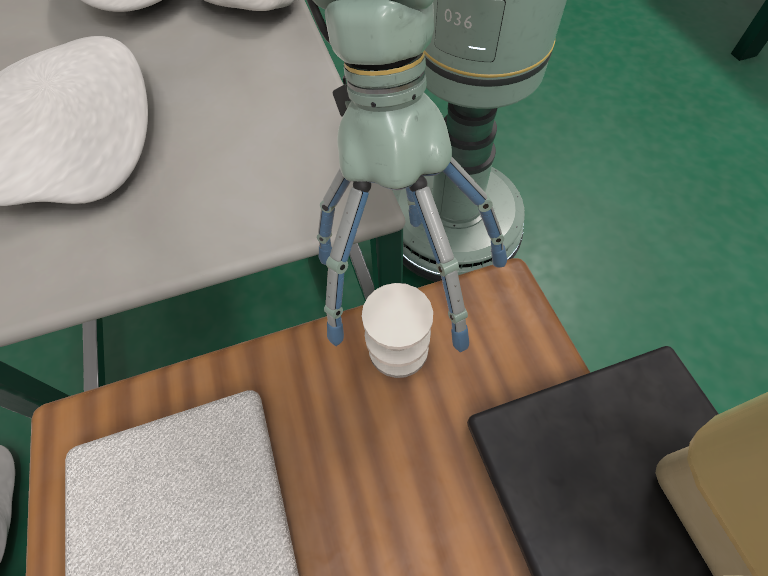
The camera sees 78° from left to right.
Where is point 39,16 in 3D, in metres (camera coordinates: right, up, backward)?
(-0.904, 0.713, -1.242)

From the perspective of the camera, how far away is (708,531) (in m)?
0.507

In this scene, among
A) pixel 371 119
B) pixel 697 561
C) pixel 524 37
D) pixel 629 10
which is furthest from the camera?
pixel 629 10

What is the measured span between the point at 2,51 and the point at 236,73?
60.8 centimetres

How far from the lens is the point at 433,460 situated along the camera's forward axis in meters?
0.635

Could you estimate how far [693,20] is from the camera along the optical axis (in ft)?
7.853

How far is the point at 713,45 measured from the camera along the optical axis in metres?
2.289

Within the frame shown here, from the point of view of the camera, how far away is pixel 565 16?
2.438m

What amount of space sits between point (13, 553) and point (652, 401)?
160.5cm

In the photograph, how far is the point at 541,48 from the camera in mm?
922

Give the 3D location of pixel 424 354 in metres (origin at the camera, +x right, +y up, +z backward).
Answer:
(0.060, -0.098, -0.698)

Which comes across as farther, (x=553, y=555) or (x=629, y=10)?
(x=629, y=10)

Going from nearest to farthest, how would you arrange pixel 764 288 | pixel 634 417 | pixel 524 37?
pixel 634 417 < pixel 524 37 < pixel 764 288

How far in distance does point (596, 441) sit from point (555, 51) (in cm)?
222.6

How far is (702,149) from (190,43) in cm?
195.4

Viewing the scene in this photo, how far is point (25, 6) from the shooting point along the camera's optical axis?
126.8 centimetres

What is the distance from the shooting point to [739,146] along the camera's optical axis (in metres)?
1.953

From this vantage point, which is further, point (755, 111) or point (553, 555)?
point (755, 111)

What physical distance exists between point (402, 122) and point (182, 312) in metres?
1.481

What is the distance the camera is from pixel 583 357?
4.964 ft

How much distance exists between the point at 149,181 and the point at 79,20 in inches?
25.53

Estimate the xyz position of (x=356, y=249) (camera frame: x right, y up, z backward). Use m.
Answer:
(-0.086, 0.120, -1.477)

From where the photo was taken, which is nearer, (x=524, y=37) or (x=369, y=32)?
(x=369, y=32)
